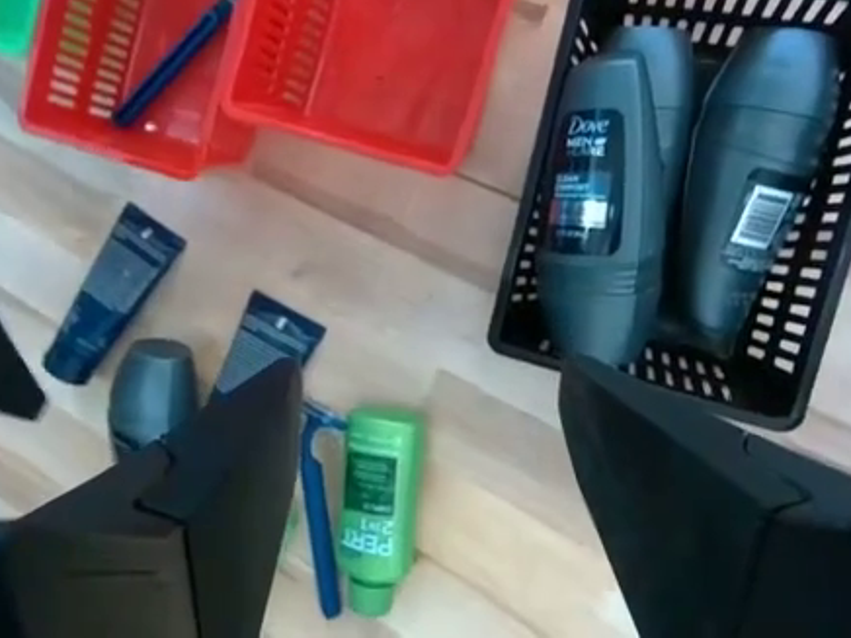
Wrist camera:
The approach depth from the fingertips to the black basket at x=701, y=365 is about 0.139 m.
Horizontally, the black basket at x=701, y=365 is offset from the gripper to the right.
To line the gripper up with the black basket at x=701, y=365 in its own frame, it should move 0.120 m right and 0.068 m down.
